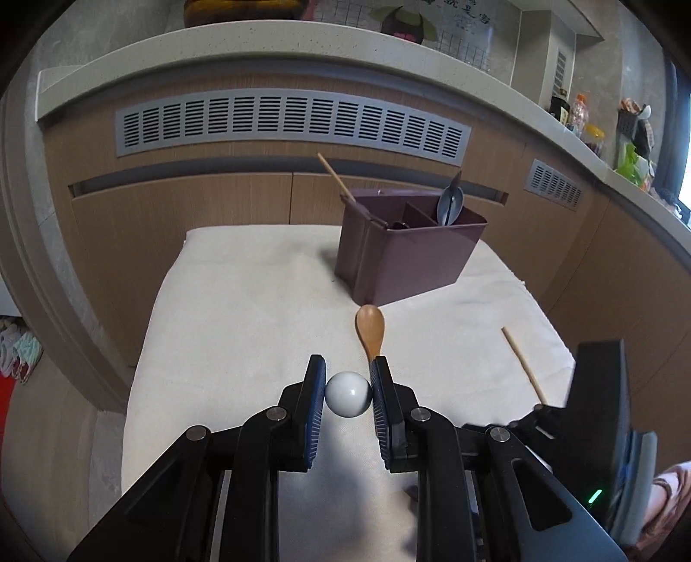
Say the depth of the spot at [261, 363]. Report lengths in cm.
Depth: 22.5 centimeters.
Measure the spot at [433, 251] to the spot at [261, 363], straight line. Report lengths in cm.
Just about 21.3 centimeters.
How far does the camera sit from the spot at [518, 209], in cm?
It's about 50.0 centimeters away.
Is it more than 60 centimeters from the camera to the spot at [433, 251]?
no
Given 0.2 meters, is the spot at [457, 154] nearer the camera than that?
no
